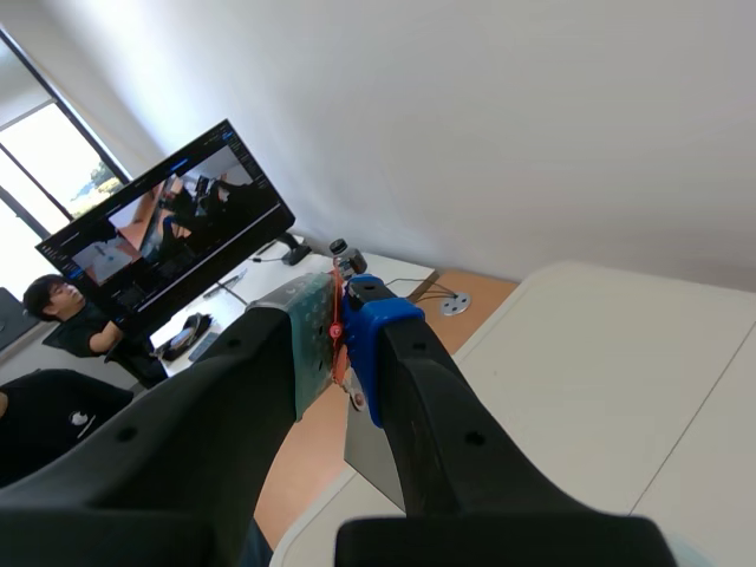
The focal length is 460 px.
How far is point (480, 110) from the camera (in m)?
0.767
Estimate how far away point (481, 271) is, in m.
1.094
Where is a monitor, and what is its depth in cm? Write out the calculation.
Pixel: (139, 254)
Endpoints: (85, 295), (264, 172)
Span in pixels = √((264 - 85)² + (295 - 172)²) = 217 px
Physical span ≈ 60.5 cm
Distance from the camera = focal length × physical span / span in pixels = 460 × 60.5 / 217 = 128.2 cm
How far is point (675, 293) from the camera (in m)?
0.510
